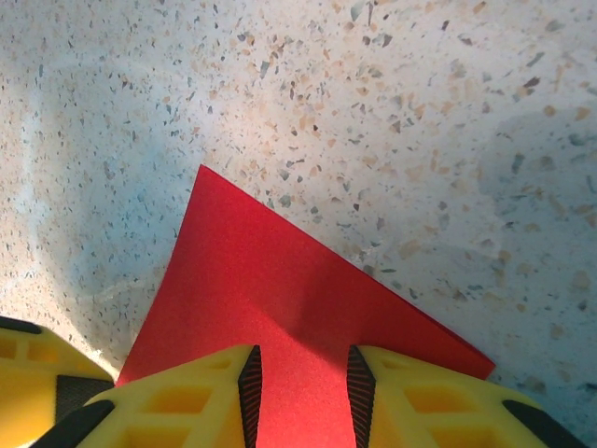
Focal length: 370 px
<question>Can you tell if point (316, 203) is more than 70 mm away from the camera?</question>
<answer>Yes</answer>
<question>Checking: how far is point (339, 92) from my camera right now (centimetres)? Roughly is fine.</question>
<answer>9 cm</answer>
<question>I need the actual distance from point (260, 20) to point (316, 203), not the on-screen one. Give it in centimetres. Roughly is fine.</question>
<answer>5 cm</answer>
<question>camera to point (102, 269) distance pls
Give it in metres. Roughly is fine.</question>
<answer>0.15 m</answer>
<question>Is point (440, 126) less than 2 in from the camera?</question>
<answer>No</answer>
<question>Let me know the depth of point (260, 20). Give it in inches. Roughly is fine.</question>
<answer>4 in</answer>
